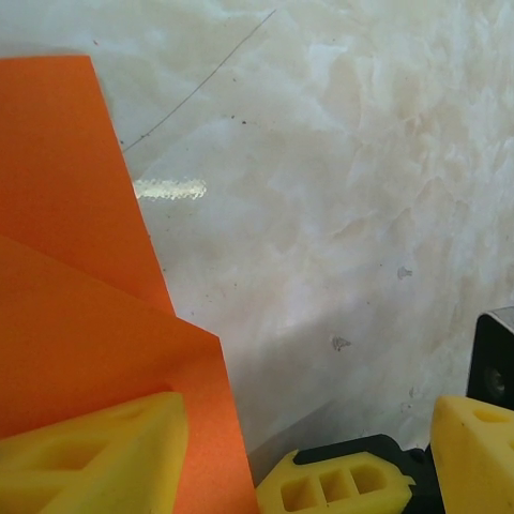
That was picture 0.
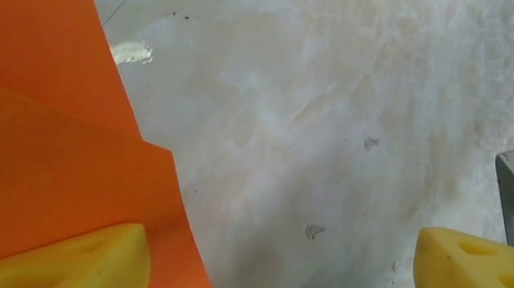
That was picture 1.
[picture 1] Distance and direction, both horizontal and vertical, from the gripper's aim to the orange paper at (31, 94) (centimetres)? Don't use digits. Left: five centimetres, then up: three centimetres
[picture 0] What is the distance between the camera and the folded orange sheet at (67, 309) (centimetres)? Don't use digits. Eight centimetres
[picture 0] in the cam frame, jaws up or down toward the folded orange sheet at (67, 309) Up
